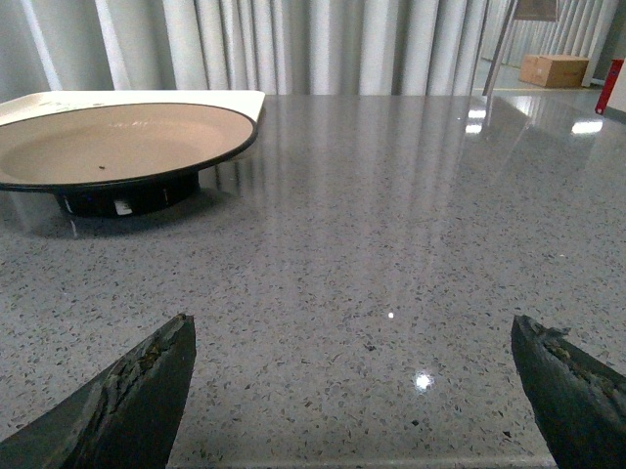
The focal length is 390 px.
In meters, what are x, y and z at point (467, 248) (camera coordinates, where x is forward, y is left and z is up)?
(0.256, -0.101, -0.006)

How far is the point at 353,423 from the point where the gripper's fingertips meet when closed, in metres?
0.07

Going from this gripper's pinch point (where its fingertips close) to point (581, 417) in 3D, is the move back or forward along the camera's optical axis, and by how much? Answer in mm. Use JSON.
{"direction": "back", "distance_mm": 23}

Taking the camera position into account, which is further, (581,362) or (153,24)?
(153,24)

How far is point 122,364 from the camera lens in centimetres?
7.7

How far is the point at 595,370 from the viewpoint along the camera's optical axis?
3.03 inches

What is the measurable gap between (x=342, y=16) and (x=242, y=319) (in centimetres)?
63.8

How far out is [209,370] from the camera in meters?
0.17

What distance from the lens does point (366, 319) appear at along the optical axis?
195 mm

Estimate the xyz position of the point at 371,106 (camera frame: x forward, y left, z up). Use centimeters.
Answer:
(63.5, -9.4, 21.8)

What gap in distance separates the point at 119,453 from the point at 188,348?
2.8 cm

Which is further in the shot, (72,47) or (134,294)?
(72,47)

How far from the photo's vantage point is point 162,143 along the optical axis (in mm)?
372

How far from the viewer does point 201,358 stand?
6.79 inches

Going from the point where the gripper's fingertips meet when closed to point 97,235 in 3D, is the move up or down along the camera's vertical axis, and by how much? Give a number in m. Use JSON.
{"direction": "up", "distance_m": 0.025}

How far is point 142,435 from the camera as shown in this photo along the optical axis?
76 mm

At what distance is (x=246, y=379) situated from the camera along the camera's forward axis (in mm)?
163

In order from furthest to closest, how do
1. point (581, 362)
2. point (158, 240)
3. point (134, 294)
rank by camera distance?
point (158, 240)
point (134, 294)
point (581, 362)

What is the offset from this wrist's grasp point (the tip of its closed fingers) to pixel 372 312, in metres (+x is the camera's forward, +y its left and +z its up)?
(0.100, -0.022, -0.015)

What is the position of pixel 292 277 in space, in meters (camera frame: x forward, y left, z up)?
(0.226, 0.012, -0.022)

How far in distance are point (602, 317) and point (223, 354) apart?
19.1 centimetres

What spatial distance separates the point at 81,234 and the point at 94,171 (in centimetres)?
9.0

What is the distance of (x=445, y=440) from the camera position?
0.14 metres

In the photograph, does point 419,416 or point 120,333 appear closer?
point 419,416

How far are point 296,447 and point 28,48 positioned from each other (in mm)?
835

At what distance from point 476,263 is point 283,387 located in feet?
0.48

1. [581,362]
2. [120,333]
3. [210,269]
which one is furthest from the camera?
[210,269]
